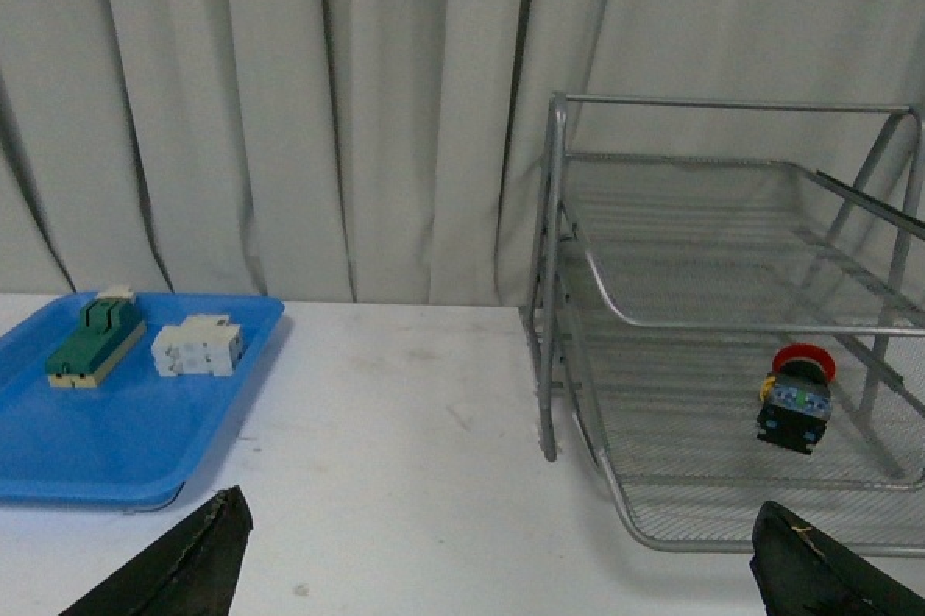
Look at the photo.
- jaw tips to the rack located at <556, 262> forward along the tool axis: 0.41 metres
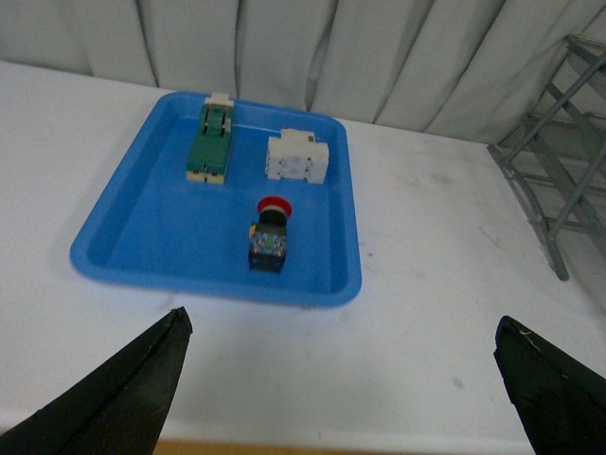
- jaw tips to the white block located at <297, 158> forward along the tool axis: 0.37 metres
